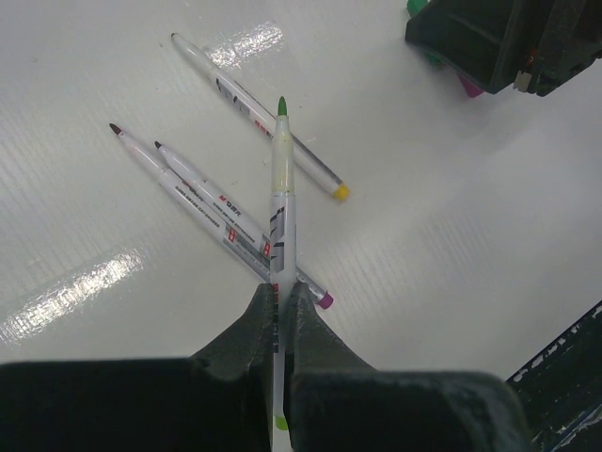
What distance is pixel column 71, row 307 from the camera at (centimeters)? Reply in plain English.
In camera coordinates, pixel column 71, row 307 has a depth of 18.4 centimeters.
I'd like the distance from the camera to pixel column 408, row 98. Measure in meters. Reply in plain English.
Pixel column 408, row 98 has a depth from the camera of 0.236 meters.
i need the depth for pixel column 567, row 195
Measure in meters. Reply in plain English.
Pixel column 567, row 195 is at a depth of 0.274 meters.
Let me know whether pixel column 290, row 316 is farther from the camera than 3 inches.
Yep
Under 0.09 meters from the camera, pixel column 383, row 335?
Nope
